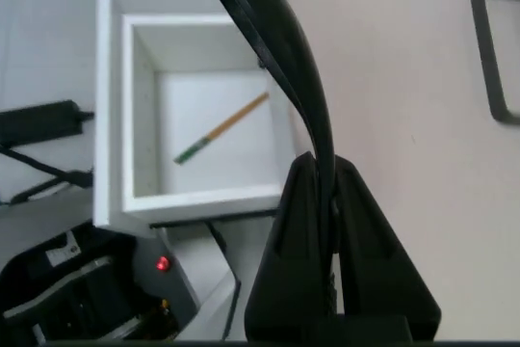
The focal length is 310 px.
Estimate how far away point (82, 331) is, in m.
0.65
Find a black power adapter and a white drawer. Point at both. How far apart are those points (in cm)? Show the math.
Black power adapter: at (47, 121), depth ~ 90.8 cm
White drawer: at (182, 76), depth ~ 63.6 cm
Offset in the image plane ~ 50.2 cm
Depth offset = 90.8 - 63.6 = 27.2 cm
Total distance = sqrt(offset in the image plane**2 + depth offset**2) = sqrt(50.2**2 + 27.2**2) = 57.1 cm
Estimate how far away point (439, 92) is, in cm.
22.5
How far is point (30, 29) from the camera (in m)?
1.01
